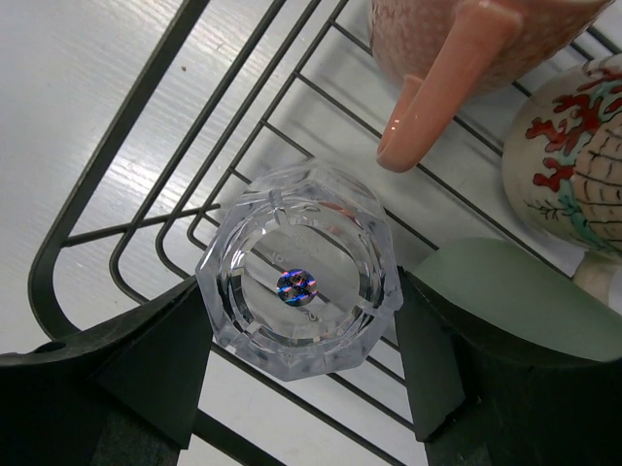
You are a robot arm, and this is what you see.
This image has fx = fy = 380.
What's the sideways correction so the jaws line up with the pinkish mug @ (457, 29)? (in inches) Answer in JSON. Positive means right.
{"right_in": 1.7}
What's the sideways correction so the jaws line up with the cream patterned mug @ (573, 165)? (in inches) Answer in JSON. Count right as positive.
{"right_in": 3.9}
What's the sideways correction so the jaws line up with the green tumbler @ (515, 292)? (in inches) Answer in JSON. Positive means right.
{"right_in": 3.2}
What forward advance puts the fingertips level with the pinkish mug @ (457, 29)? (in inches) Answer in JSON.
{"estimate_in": 1.2}
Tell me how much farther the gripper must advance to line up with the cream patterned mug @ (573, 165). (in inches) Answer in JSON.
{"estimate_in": 1.1}
